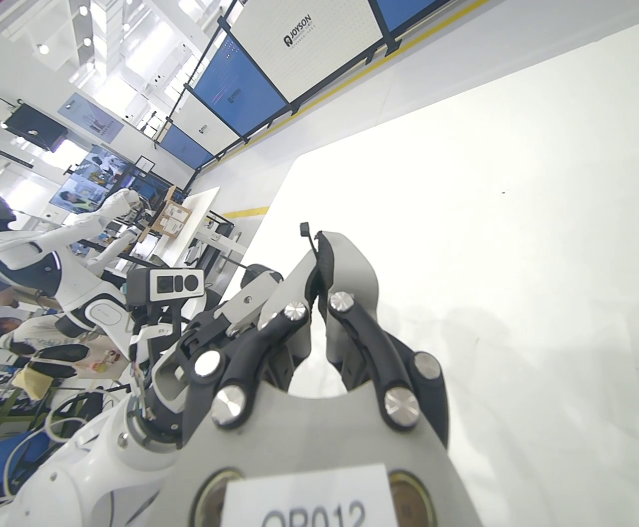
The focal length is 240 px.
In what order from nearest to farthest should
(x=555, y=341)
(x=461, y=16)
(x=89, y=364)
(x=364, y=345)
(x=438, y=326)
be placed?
(x=364, y=345)
(x=555, y=341)
(x=438, y=326)
(x=461, y=16)
(x=89, y=364)

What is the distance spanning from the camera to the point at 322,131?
210.3 cm

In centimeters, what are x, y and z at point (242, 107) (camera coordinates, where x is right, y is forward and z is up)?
(-109.3, 307.6, 199.0)

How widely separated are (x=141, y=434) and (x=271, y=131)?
3384mm

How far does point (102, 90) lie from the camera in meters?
4.110

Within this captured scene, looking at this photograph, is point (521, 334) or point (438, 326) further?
point (438, 326)

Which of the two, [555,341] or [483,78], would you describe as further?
[483,78]

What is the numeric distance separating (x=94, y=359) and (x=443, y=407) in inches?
124.70

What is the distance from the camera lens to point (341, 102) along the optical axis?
2.094 meters

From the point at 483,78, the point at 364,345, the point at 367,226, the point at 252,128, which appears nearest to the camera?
the point at 364,345

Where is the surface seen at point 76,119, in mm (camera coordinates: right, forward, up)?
(-4174, 3723, 2246)

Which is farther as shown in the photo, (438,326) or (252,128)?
(252,128)

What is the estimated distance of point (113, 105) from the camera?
165.58 inches

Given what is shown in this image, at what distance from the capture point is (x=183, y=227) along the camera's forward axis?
1.526 m

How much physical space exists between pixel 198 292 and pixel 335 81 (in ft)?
9.344

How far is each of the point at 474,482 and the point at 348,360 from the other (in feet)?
0.684

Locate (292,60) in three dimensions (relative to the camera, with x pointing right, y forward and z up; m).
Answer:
(-0.312, 2.319, 1.985)

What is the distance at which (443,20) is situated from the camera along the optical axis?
1.615 metres

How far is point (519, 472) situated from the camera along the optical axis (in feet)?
0.557

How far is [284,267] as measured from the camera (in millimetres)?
484

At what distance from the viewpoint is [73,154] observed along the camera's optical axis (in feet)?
12.559

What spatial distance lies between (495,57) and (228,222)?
240.1 cm

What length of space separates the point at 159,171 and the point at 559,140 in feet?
18.739
